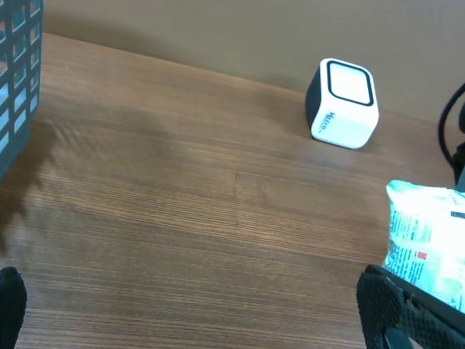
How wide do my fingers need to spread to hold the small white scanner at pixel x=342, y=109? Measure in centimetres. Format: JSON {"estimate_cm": 11.6}
